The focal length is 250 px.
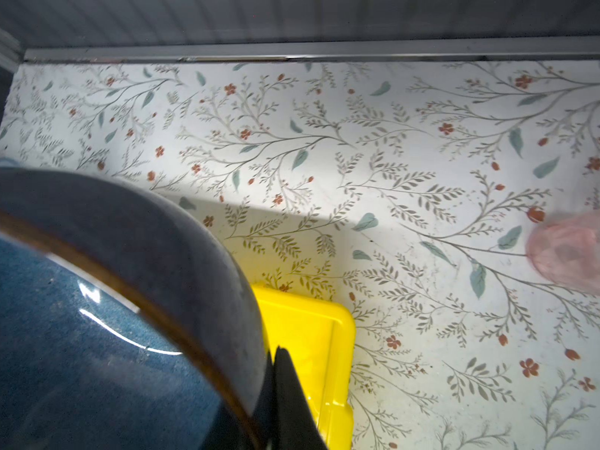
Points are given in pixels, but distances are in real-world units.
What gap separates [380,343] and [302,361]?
95 mm

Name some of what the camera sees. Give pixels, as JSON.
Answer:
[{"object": "pink tumbler", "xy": [588, 253]}]

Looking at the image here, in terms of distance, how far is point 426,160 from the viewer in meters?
0.333

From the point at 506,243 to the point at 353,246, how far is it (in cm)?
16.1

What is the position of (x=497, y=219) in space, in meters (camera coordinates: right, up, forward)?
(0.217, 0.006, 0.318)

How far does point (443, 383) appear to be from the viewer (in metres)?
0.306

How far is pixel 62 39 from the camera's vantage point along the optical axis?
0.430 metres

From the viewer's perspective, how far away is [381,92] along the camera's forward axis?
1.142 feet

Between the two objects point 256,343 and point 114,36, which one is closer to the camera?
point 256,343

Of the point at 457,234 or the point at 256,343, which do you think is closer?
the point at 256,343

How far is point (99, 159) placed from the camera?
0.390 meters

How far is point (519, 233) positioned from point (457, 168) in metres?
0.090

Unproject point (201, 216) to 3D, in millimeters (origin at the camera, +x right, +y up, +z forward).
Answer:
(-149, 12, 359)

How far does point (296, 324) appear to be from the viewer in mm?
323

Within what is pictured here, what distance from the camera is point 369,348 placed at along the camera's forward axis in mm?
317

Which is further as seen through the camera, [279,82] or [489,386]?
[279,82]

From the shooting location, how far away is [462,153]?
32.9 centimetres

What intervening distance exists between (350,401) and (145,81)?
0.539 m
